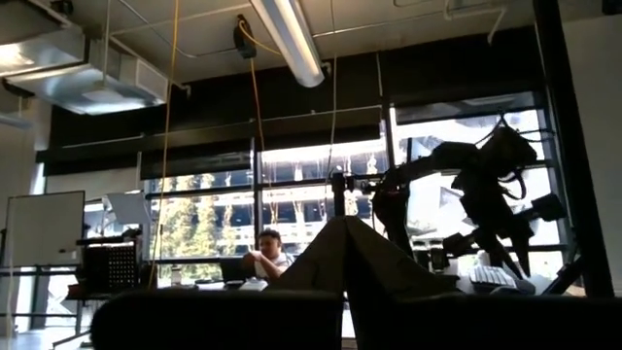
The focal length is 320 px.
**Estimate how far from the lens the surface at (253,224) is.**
3.260 m

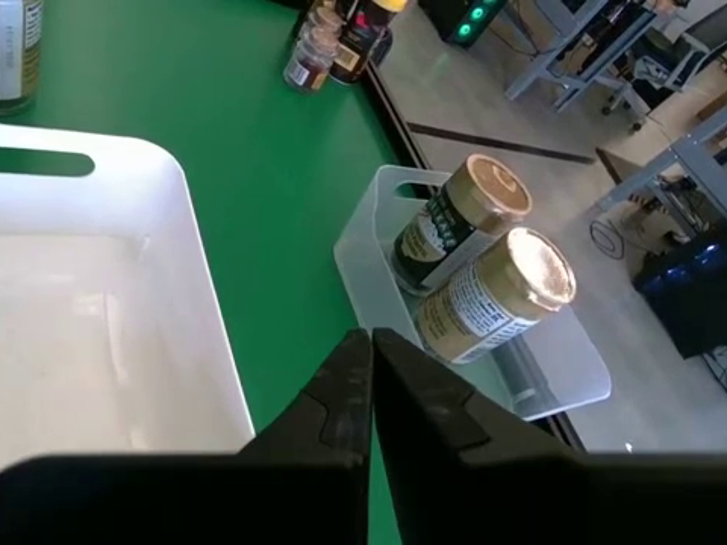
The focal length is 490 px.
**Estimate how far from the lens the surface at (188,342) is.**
0.256 m

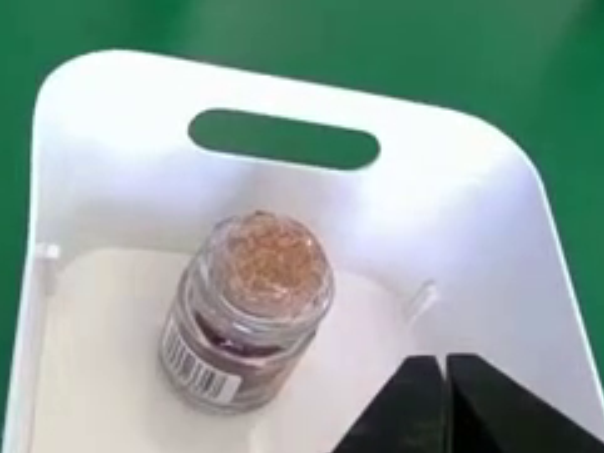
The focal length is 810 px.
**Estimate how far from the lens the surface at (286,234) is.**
0.220 m

